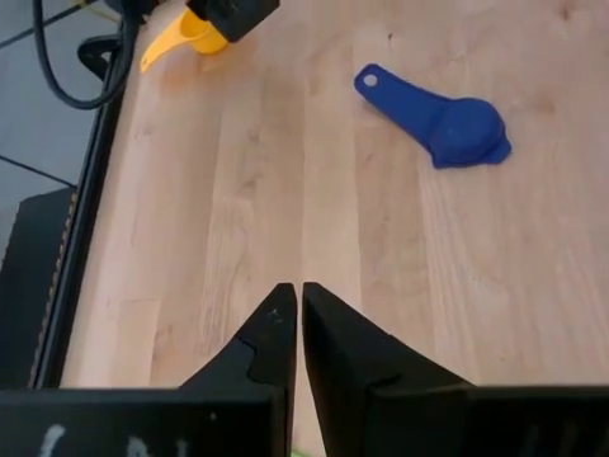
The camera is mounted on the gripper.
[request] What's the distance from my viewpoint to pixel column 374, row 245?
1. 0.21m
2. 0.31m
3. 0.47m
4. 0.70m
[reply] 2.
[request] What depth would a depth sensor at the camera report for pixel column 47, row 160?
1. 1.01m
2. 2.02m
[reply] 2.
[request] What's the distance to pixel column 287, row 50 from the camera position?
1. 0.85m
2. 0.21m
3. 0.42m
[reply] 3.
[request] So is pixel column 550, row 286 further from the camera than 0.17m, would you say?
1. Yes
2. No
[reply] 1.
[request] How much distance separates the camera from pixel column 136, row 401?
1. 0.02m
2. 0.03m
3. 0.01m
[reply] 2.
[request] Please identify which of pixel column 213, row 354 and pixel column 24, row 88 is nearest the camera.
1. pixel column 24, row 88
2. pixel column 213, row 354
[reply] 2.
